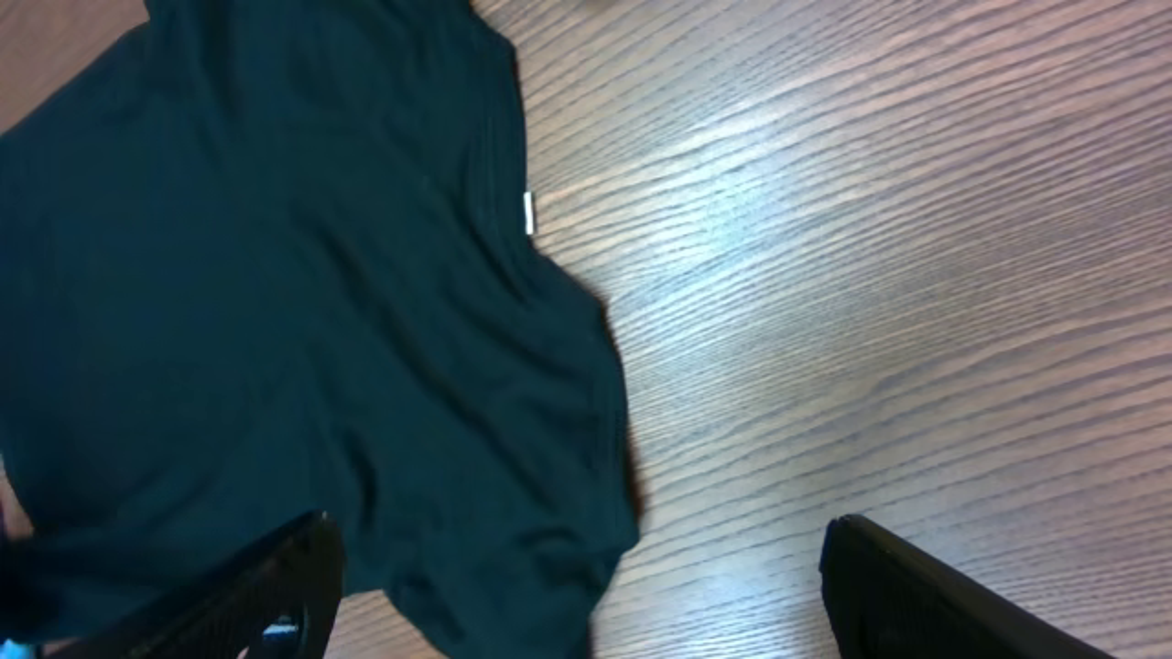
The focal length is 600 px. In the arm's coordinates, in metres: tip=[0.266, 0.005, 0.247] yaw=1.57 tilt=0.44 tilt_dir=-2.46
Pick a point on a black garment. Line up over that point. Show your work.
Black garment: pixel (303, 341)
Going straight down, the gripper lands at: (713, 350)
Error right in the picture ≈ -0.291 m
Error up in the picture ≈ -0.006 m
Picture right, in the arm's axes = (cos(yaw), sin(yaw)) = (cos(1.57), sin(1.57)) = (0.001, 1.000)
Picture up, in the arm's axes = (-sin(yaw), cos(yaw)) = (-1.000, 0.001)
Move = error right · picture right + error up · picture up = -0.291 · (0.001, 1.000) + (-0.006) · (-1.000, 0.001) = (0.006, -0.291) m
New position = tip + move = (0.266, 0.005) + (0.006, -0.291) = (0.272, -0.286) m
Distance to move = √(0.006² + (-0.291)²) = 0.291 m
Lined up before moving (within 0.02 m)? 0.291 ≥ 0.02, so no
